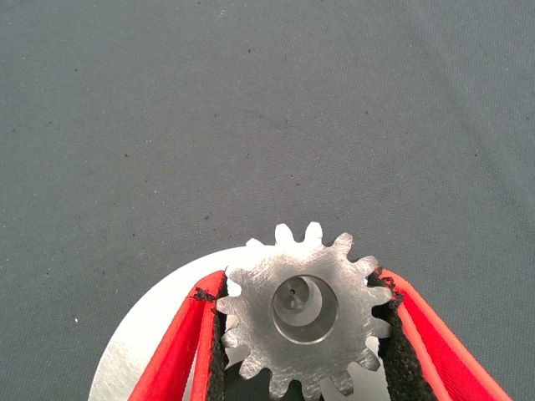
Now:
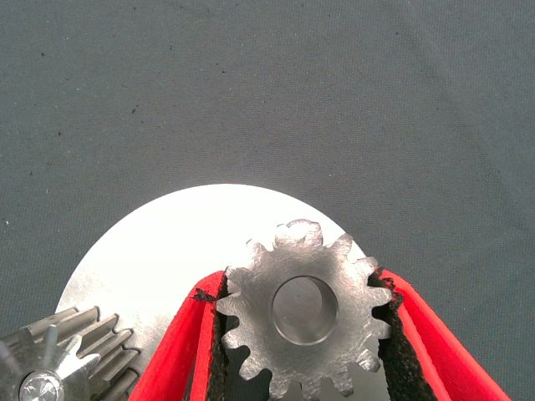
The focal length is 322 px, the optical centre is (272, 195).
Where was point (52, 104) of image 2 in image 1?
[129, 204]
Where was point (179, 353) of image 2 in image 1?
on the gripper
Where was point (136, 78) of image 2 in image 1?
[212, 185]
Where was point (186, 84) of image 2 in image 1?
[260, 194]
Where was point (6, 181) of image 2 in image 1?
[79, 278]
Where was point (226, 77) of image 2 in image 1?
[300, 189]
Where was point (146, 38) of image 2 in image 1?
[224, 145]
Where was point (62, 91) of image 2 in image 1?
[140, 192]
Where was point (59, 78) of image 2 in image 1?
[139, 180]
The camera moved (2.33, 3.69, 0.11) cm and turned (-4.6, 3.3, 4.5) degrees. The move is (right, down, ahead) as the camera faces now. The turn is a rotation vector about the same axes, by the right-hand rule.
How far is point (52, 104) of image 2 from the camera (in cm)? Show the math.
In image 1: (129, 204)
Lens distortion: small
Corrected for the turn = (129, 204) rotated by (4.6, -3.3, -4.5) degrees = (106, 190)
Shift in y = 190 - 104 = 86 px
Pixels from centre = 190 - 195 = -5 px
Depth = (focal length * move down - pixels from centre * move ahead) / shift = (322 * 3.69 - (-5) * 0.11) / 86 = (1188.18 - (-0.55)) / 86 = 1188.73 / 86 = 13.8 cm
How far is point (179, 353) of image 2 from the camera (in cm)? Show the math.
In image 1: it moves with the camera, so can't triangulate
Depth: about 6.6 cm
